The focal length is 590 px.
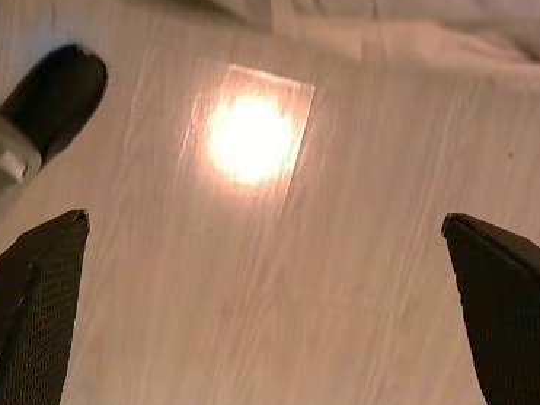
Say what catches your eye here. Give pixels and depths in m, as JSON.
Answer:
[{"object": "pale wood floor", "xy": [329, 299], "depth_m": 0.730}]

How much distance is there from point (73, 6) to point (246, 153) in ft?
0.781

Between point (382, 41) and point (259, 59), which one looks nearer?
point (382, 41)

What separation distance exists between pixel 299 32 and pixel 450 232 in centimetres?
26.7

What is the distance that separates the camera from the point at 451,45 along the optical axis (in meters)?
0.375

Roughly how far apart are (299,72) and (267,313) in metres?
0.287

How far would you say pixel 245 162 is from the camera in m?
0.650

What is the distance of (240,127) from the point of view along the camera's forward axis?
63.9 centimetres

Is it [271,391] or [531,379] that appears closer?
[531,379]

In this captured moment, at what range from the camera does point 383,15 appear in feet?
1.066

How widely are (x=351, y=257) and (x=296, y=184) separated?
11.9 centimetres

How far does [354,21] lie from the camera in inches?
13.24

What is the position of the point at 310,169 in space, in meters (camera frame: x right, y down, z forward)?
(0.045, -0.039, 0.672)

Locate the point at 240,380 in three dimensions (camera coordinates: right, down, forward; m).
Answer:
(-0.037, 0.216, 0.735)

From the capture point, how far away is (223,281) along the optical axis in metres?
0.686

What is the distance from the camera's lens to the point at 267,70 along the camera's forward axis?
2.053 ft

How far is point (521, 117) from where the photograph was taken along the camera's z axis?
72.5cm

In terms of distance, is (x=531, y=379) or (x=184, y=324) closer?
(x=531, y=379)
